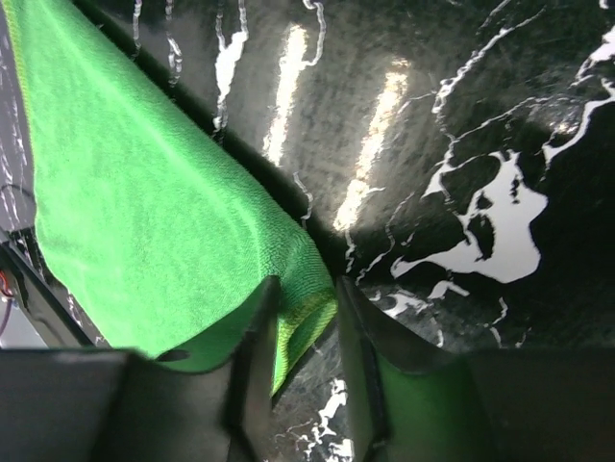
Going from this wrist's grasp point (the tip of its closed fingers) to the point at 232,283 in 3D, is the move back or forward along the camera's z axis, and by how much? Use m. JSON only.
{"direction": "forward", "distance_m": 0.045}

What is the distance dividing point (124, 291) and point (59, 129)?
0.13 metres

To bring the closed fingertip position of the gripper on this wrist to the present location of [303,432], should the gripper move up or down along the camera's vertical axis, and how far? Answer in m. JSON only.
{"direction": "down", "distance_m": 0.095}

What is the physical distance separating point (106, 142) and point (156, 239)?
0.226ft

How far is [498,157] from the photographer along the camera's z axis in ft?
0.35

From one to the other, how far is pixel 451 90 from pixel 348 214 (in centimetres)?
5.7

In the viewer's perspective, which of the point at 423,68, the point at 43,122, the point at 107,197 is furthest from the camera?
the point at 43,122

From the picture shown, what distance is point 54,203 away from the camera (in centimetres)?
32.7

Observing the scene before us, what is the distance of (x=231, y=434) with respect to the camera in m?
0.06

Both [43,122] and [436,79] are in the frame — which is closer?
[436,79]

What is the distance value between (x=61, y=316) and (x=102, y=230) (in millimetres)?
274

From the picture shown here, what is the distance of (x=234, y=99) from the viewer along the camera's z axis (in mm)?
164

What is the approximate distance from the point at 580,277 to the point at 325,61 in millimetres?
104

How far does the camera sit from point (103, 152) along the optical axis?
240 mm

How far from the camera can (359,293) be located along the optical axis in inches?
4.84

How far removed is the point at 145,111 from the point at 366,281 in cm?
13.3

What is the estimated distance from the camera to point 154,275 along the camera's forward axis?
0.820 feet

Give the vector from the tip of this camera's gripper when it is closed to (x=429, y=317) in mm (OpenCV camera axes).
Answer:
(45, 11, -11)

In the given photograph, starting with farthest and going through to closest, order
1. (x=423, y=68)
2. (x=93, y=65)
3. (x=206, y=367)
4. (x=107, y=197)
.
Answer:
1. (x=107, y=197)
2. (x=93, y=65)
3. (x=423, y=68)
4. (x=206, y=367)

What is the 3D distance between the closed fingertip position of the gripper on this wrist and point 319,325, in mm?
23

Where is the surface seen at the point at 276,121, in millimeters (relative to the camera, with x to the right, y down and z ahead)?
(-14, -46, 153)

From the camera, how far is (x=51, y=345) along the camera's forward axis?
1.824ft

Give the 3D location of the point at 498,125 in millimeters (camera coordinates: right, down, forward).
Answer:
(52, -30, 104)

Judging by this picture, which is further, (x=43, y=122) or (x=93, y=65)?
(x=43, y=122)

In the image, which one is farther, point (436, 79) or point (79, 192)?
point (79, 192)

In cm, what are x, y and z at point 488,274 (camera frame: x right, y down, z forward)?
(5.7, 1.3, 11.9)

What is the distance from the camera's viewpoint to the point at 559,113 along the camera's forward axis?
0.311 ft
